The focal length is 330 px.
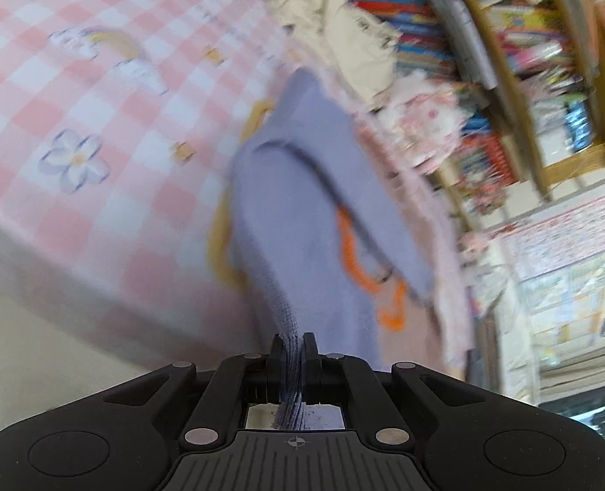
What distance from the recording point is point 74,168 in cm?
13.7

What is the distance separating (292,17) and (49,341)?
1.801 feet

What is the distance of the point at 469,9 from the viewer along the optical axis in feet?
1.491

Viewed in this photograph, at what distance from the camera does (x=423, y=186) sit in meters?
0.721

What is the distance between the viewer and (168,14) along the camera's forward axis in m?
0.238

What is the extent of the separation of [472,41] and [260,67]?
0.449 meters

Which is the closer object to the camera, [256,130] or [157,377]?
[157,377]

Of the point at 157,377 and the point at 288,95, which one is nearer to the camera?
the point at 157,377

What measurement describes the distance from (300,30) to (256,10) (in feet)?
0.305

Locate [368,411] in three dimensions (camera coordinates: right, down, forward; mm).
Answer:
(15, 38, 67)

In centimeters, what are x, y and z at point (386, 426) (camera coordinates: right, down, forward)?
(1.8, 3.9, 6.1)

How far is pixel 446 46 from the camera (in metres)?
0.573

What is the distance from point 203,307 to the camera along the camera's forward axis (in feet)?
0.576

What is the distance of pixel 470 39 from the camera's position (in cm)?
48.0

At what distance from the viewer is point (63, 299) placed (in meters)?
0.116

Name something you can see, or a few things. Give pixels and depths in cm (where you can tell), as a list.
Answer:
- sweater (297, 232)
- counter (79, 93): 14.8 cm

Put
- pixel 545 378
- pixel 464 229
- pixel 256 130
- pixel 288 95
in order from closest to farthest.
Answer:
pixel 256 130
pixel 288 95
pixel 464 229
pixel 545 378

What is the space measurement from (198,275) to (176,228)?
0.098 feet
